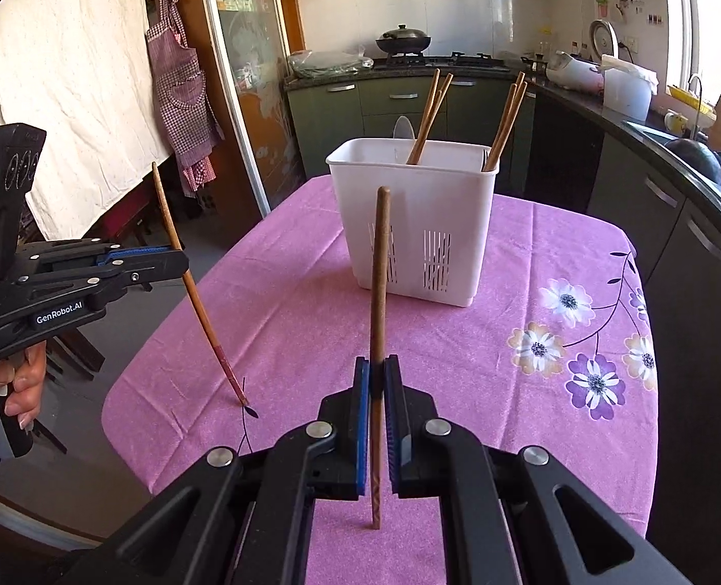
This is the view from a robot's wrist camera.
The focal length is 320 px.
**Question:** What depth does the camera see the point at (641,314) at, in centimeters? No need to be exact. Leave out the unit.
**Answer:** 26

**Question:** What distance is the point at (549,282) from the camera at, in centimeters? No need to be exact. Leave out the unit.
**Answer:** 33

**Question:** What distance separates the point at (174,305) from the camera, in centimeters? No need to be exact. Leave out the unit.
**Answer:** 147

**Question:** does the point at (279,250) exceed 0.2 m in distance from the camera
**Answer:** Yes

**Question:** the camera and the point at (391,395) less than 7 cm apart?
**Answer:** No

